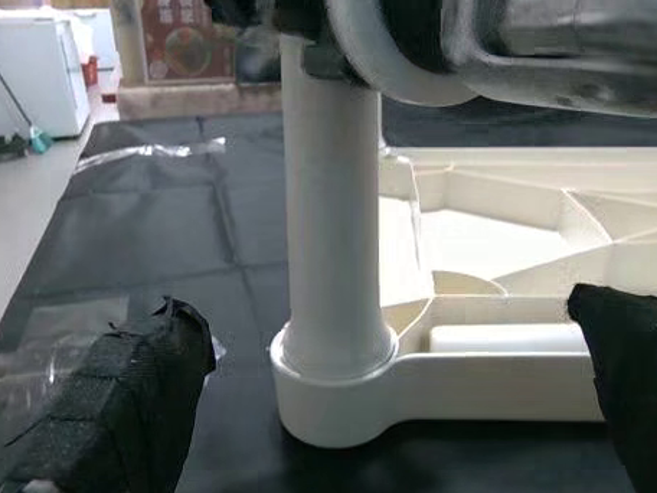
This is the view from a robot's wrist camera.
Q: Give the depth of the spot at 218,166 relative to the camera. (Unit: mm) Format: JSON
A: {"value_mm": 624}
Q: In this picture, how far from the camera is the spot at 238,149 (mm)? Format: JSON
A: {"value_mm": 679}
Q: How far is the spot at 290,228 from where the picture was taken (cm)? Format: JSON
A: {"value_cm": 22.0}
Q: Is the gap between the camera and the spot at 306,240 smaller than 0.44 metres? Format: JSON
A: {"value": true}
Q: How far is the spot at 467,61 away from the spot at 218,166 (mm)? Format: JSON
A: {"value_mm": 518}
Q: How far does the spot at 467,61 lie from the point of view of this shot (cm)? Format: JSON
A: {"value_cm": 12.9}
